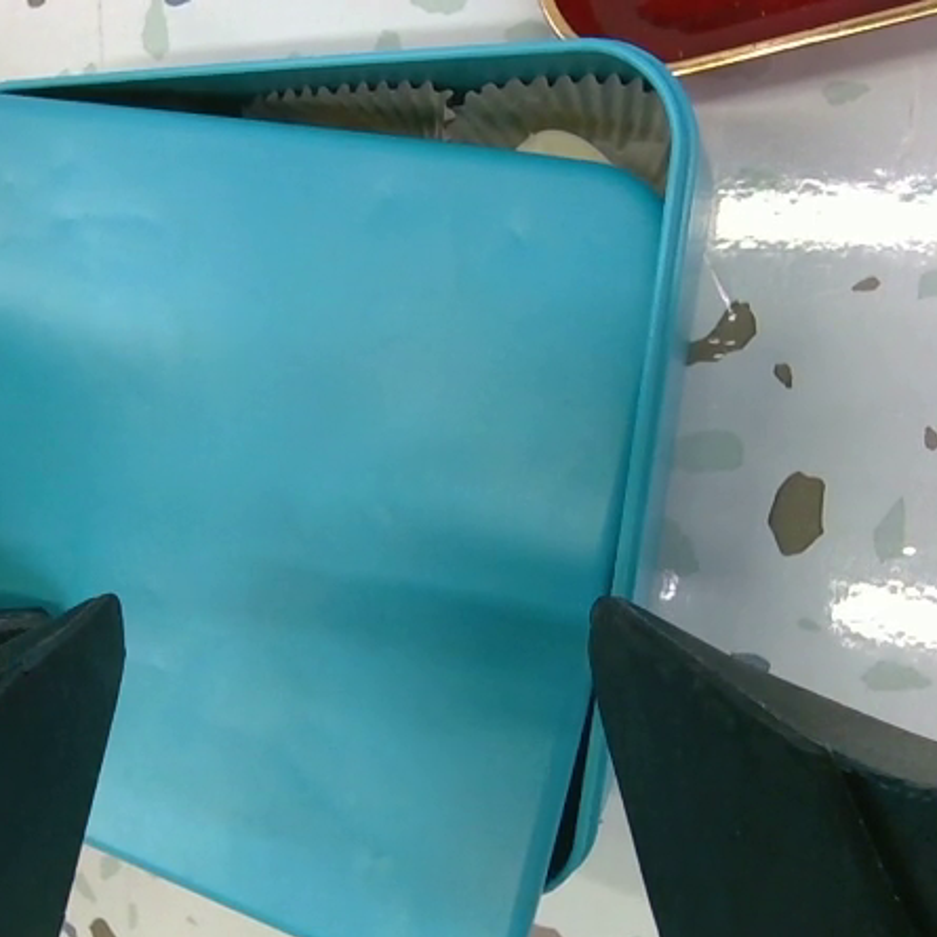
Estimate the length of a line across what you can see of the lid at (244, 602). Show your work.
Actual size ~ 17.7 cm
Opposite edges: (208, 894), (303, 129)
Apparent size = sqrt((303 - 208)**2 + (894 - 129)**2) = 771 px
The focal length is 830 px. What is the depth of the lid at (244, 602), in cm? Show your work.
Distance = focal length * actual size / apparent size = 830 * 17.7 / 771 = 19.1 cm
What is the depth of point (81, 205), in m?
0.189
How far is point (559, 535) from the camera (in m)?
0.161
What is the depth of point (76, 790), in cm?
12.5
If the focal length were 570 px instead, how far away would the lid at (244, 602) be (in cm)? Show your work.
Distance = focal length * actual size / apparent size = 570 * 17.7 / 771 = 13.1 cm
